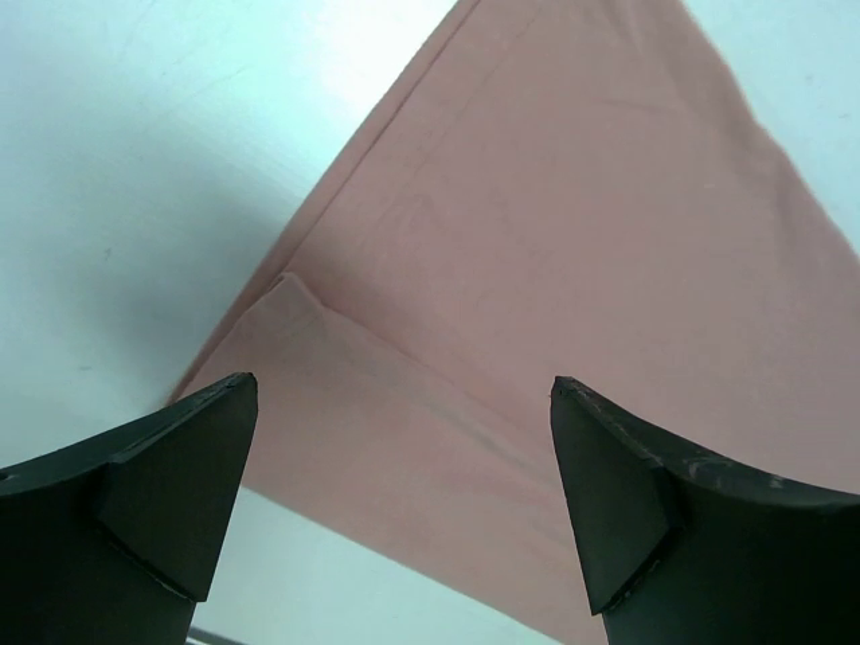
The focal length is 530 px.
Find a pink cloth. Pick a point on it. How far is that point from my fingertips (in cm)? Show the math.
Where the fingertips would meet: pixel (400, 387), depth ≈ 14.9 cm
Pink cloth: pixel (566, 198), depth ≈ 29.2 cm
Forward = object depth − fingertip depth = 29.2 − 14.9 = 14.3 cm
Right of the fingertips ≈ 8.7 cm
Down from the fingertips ≈ -8.9 cm
Straight-line distance = √(forward² + right² + down²) = √(14.3² + 8.7² + (-8.9)²) = 19.0 cm
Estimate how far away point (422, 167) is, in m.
0.271
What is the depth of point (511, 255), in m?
0.297
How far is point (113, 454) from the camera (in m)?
0.088
